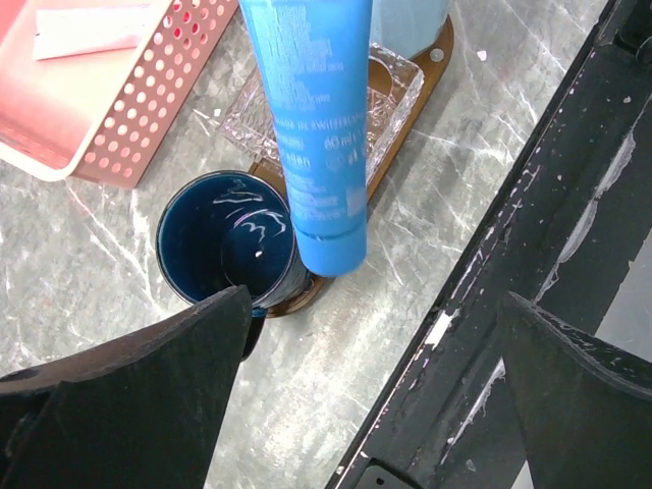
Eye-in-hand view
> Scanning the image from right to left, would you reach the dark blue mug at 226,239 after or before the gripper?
after
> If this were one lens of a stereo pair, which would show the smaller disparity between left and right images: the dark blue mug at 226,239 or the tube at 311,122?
the dark blue mug
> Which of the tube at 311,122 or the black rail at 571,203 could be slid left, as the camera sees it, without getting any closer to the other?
the tube
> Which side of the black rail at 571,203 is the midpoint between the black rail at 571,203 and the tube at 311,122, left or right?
left
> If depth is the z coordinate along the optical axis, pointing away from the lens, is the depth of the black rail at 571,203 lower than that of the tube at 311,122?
no
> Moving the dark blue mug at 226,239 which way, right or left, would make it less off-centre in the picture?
right
